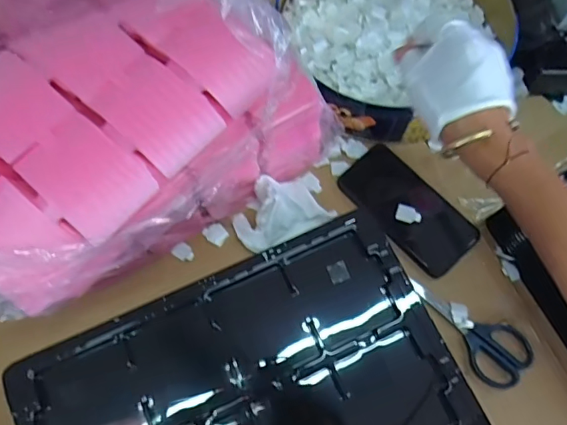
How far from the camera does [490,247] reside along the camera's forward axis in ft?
1.90

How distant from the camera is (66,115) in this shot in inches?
16.82

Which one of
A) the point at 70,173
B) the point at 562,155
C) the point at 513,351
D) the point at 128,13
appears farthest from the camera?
the point at 562,155

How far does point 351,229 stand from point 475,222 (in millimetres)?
192

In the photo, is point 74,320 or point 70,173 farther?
point 74,320

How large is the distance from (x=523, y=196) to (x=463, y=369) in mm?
255

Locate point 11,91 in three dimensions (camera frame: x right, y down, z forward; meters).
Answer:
(-0.239, -0.107, 0.434)

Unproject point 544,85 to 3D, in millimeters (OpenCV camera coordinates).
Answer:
(351, -171, 662)

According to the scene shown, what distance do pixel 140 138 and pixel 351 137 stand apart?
0.29 meters

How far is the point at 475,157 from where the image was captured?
39.2 cm

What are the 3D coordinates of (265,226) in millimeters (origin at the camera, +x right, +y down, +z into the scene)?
(-20, 16, 559)

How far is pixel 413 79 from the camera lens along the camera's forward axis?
42.7 centimetres

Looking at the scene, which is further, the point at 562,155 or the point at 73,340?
the point at 562,155

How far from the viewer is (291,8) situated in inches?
26.12

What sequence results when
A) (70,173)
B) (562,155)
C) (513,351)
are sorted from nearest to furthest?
(70,173), (513,351), (562,155)

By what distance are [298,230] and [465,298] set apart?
0.21 meters

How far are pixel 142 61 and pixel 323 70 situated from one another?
263 millimetres

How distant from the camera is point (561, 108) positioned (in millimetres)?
655

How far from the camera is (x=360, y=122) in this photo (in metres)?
0.59

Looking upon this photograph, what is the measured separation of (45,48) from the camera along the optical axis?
1.476 feet

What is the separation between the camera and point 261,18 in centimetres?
42.6

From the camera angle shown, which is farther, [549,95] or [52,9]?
[549,95]

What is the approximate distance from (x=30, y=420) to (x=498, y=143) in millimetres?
451
